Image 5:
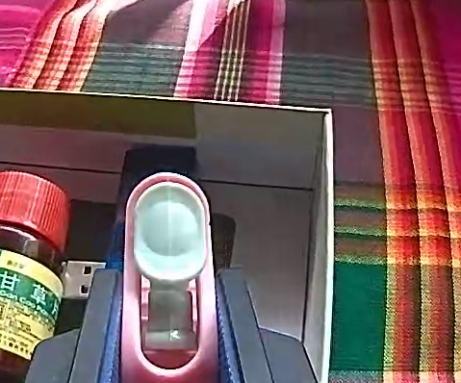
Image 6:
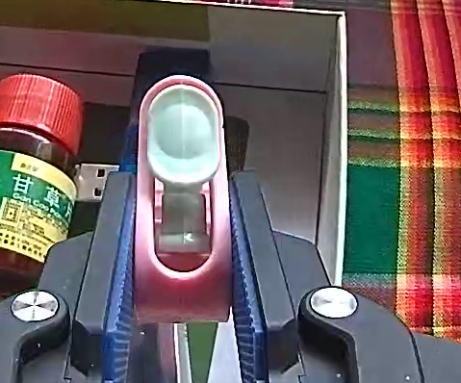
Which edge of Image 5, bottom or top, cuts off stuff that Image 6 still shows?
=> bottom
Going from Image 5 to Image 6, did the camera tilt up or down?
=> down
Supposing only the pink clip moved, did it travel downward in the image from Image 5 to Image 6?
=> no
